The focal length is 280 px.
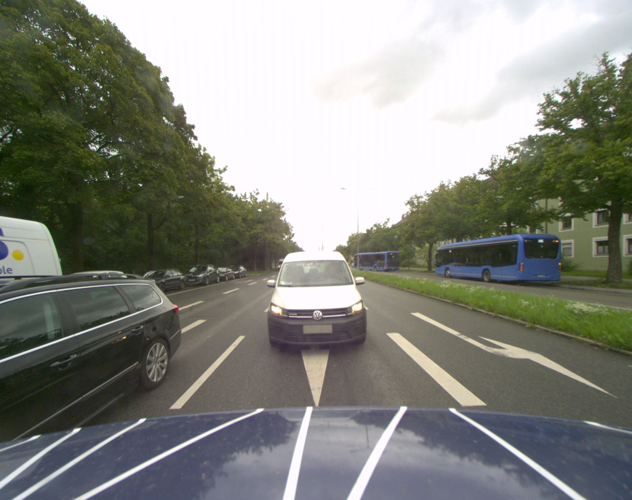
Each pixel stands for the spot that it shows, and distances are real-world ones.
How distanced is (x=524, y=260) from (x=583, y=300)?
6654mm

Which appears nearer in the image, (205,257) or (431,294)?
(431,294)

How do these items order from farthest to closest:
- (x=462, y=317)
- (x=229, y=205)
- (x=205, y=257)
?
(x=205, y=257), (x=229, y=205), (x=462, y=317)

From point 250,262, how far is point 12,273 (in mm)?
58279

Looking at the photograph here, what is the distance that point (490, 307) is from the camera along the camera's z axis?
7.32 metres

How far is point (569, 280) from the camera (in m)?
20.5

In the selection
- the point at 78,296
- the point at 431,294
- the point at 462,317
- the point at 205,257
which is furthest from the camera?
the point at 205,257

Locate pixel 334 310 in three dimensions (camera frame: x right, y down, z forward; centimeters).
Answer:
(30, 101, 454)

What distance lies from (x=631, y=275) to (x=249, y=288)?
2726cm

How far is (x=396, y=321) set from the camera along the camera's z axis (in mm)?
7462

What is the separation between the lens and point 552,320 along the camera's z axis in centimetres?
568

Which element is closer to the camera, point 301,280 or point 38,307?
point 38,307

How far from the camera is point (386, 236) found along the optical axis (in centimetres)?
5642

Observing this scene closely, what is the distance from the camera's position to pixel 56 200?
2253 cm

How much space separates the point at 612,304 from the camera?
10.4 metres

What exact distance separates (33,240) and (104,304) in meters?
4.28

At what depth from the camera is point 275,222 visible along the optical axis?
42.2 m

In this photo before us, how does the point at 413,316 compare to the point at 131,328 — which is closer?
the point at 131,328

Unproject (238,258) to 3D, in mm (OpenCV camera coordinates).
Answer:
(-14671, 1744, 52225)

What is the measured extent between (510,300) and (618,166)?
9932 mm

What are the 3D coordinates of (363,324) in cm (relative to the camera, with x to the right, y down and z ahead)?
(81, 127, 469)

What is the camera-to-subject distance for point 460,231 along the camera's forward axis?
2910cm

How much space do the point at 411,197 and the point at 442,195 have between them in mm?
11526
